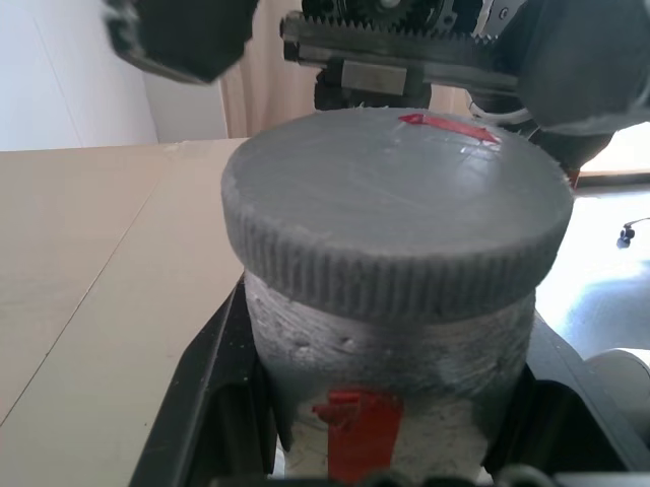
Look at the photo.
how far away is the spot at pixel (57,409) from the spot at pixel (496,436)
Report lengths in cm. 29.3 centimetres
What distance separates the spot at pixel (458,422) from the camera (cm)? 6.0 centimetres
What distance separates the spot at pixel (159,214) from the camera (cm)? 47.7 centimetres
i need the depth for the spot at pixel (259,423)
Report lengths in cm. 6.3 centimetres
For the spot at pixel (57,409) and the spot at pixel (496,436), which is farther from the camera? the spot at pixel (57,409)
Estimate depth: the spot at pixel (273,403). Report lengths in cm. 6.6 centimetres
